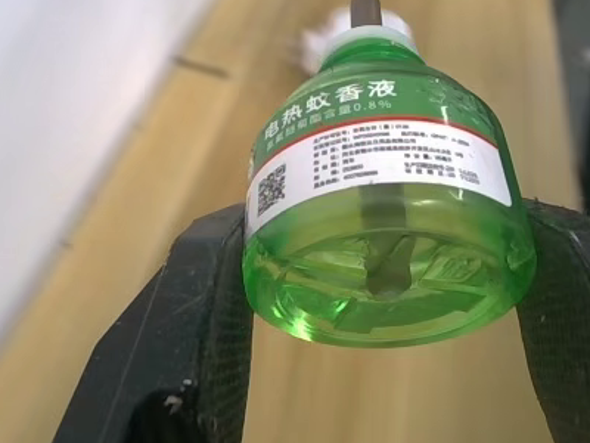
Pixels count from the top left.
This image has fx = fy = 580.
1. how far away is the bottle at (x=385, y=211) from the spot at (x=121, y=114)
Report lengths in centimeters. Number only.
30.3
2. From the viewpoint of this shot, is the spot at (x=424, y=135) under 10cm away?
Yes.
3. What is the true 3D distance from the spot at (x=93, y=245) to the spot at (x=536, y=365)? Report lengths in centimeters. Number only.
28.7
